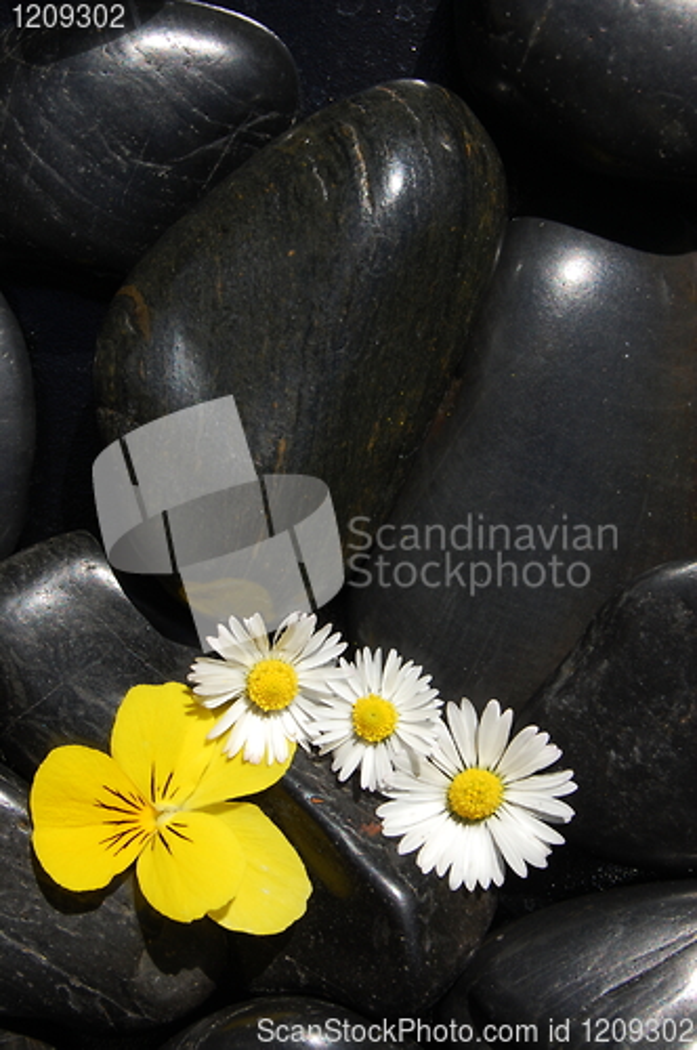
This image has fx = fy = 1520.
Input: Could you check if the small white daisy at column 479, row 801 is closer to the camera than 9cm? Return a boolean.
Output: False
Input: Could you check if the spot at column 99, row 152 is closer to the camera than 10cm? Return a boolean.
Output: False
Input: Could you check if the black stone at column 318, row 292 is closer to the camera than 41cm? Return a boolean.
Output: True
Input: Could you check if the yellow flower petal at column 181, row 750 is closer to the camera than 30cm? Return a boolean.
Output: True
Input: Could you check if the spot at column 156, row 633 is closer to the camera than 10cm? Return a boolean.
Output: False
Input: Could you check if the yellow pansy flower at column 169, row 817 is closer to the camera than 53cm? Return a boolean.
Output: True
